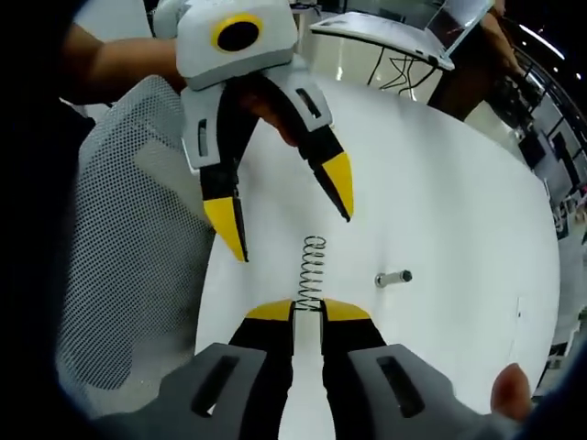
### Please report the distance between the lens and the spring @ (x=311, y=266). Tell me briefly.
Maybe 8.0 in.

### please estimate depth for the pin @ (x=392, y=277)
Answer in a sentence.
The depth is 6.5 in.

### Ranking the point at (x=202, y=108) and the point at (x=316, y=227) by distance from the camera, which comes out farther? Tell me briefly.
The point at (x=316, y=227).

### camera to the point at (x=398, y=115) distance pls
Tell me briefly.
12.3 in from the camera.

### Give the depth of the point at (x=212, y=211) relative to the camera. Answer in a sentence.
The camera is 4.5 in from the point at (x=212, y=211).

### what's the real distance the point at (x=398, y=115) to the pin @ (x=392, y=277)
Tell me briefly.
12.5 in

